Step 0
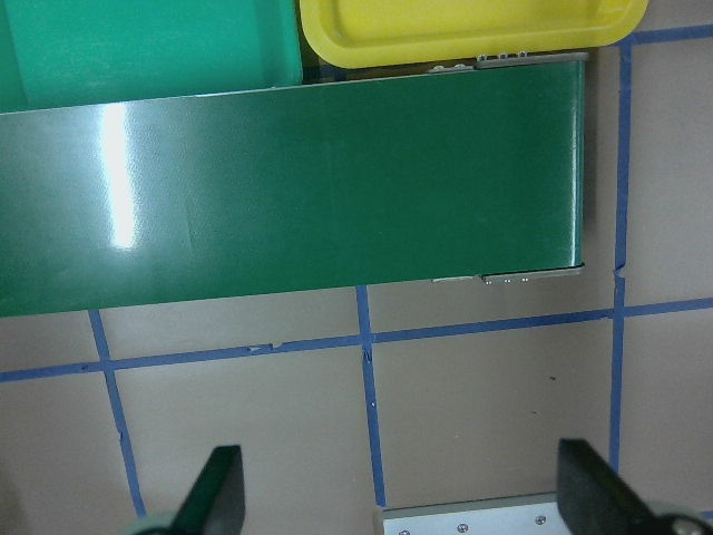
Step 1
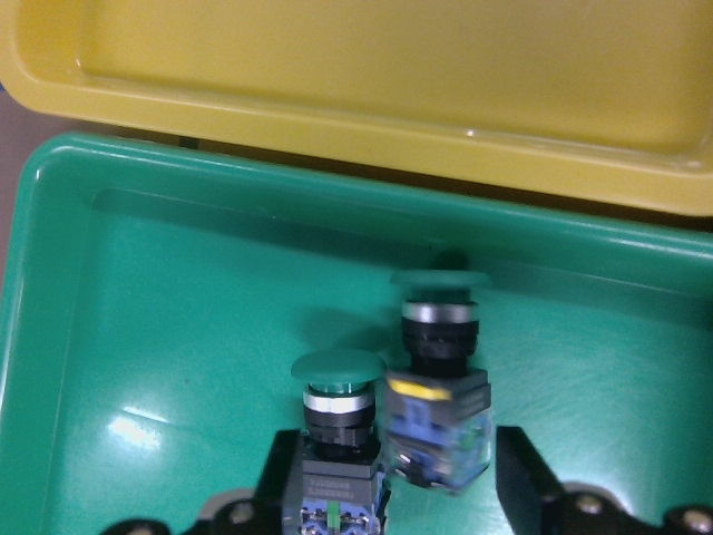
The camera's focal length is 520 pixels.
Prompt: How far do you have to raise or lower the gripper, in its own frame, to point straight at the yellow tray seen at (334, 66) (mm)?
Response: 138 mm up

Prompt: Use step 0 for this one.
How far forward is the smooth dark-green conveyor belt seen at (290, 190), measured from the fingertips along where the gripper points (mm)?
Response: 231 mm

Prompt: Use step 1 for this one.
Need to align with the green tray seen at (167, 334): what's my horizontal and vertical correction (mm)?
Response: 104 mm left; 15 mm up

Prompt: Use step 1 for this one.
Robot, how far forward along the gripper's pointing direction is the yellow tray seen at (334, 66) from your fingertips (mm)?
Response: 85 mm

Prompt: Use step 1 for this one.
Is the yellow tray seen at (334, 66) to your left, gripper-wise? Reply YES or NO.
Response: YES

